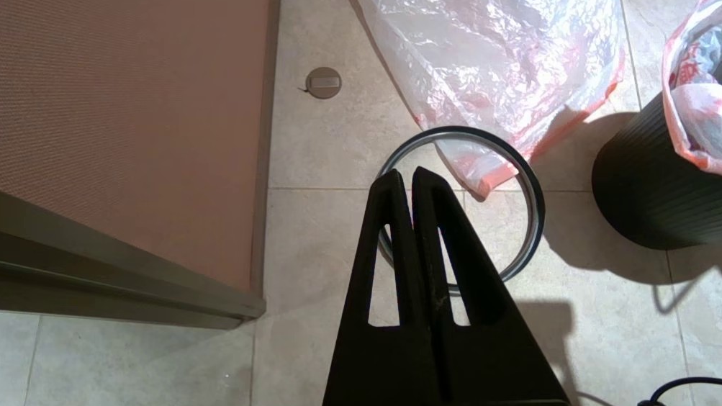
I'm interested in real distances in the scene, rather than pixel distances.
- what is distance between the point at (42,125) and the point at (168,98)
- 0.141 metres
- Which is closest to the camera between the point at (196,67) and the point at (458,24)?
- The point at (196,67)
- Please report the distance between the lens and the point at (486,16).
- 0.785 metres
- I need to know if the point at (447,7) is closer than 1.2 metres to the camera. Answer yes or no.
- Yes
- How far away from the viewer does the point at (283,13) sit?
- 0.817 metres
